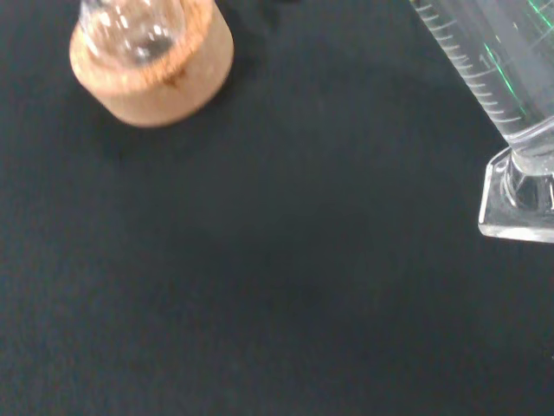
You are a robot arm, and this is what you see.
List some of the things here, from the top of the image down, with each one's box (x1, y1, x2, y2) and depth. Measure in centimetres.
- cork ring stand: [69, 0, 234, 127]; 25.8 cm
- round glass flask: [80, 0, 186, 68]; 25.3 cm

